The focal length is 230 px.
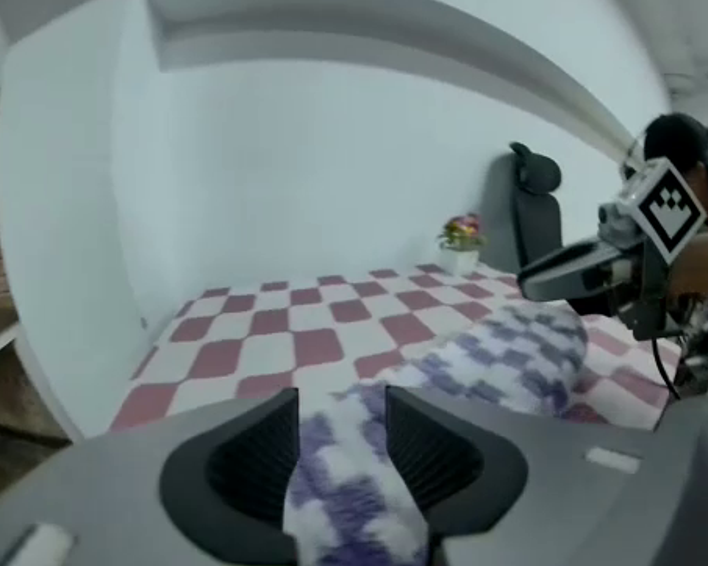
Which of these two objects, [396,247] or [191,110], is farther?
[396,247]

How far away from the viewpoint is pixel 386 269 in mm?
641

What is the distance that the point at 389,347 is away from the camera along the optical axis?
0.31 meters

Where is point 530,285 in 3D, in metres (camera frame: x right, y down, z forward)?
(0.176, 0.004, 0.205)

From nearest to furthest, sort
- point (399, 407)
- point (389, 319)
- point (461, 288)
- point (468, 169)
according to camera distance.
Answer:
1. point (399, 407)
2. point (389, 319)
3. point (461, 288)
4. point (468, 169)

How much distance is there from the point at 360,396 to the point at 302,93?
65.1cm

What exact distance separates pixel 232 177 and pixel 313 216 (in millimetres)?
225

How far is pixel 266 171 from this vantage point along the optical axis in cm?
51.8

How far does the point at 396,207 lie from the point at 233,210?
17.15 inches

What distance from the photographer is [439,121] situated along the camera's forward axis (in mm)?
596

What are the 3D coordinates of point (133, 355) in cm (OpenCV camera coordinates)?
(-46.7, 16.1, 38.0)

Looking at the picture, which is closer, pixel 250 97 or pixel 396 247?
pixel 250 97

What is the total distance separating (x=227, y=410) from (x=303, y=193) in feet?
1.84

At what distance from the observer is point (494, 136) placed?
66.1cm

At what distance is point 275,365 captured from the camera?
0.907ft

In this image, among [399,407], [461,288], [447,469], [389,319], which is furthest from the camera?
[461,288]

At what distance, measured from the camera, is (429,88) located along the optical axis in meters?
0.55

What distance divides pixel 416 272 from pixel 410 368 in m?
0.39

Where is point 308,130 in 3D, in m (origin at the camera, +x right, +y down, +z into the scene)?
(-0.111, -0.378, 0.513)

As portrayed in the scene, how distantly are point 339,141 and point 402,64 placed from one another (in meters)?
0.31

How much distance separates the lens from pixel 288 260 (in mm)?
605

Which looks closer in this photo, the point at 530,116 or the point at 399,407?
the point at 399,407

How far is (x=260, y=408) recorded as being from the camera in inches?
3.37
